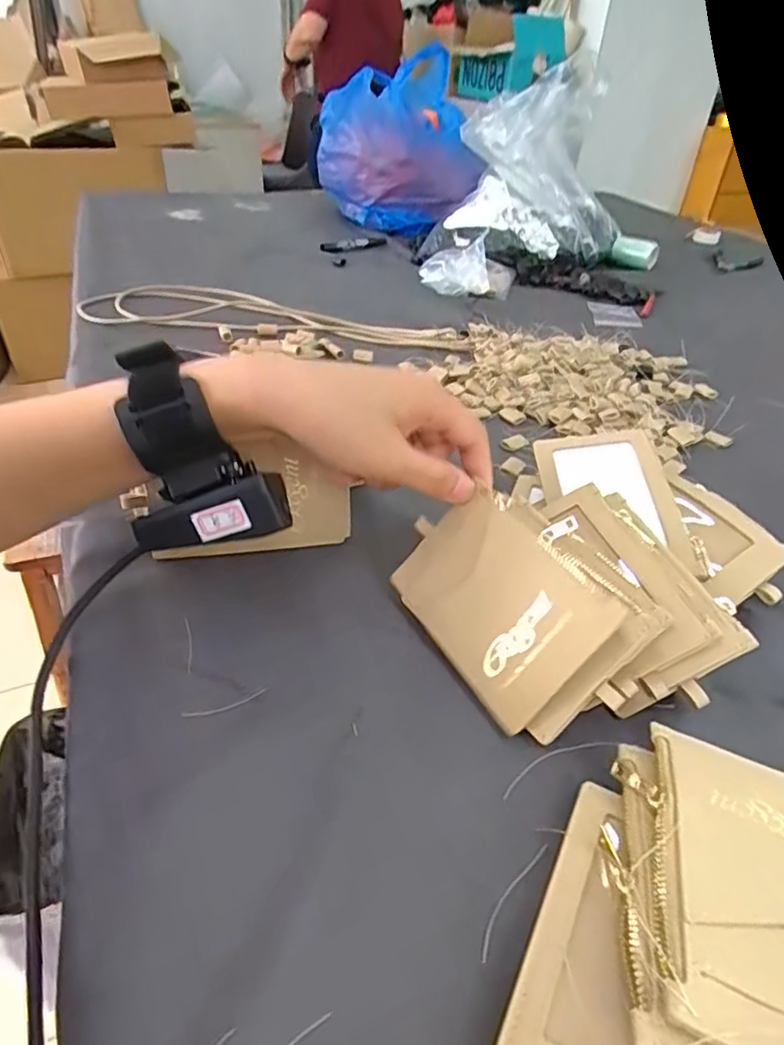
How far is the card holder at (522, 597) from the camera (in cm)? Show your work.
Edges: (429, 527), (567, 681)
Physical size ≈ 10.1 cm
Size in pixels = √((567 - 429)² + (681 - 527)²) = 207 px
Focal length ≈ 610 px
Depth = focal length × physical size / size in pixels = 610 × 10.1 / 207 = 29.8 cm
